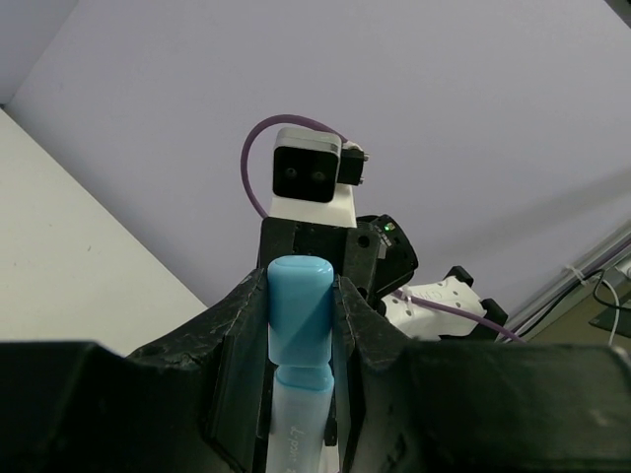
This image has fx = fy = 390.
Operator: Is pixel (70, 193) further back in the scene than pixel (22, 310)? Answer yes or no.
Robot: yes
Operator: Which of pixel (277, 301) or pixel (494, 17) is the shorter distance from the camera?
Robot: pixel (277, 301)
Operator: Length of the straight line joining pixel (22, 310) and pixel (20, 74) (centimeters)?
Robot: 52.7 cm
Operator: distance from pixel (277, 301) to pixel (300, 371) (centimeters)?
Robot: 3.1 cm
